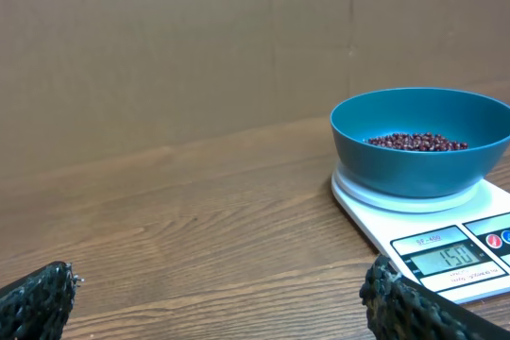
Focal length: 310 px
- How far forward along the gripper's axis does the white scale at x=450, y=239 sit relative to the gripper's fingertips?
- 0.150 m more.
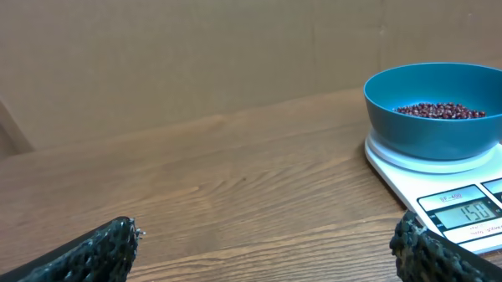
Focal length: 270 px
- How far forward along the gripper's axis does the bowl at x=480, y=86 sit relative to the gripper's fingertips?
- 0.269 m more.
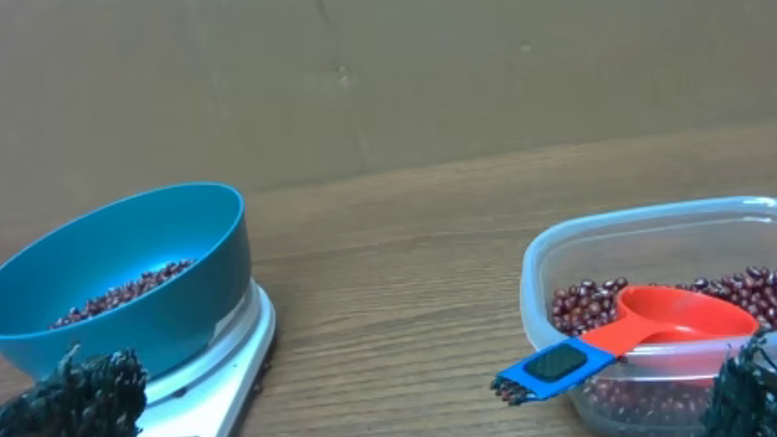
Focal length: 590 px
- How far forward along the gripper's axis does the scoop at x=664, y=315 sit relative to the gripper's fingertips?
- 0.156 m more.
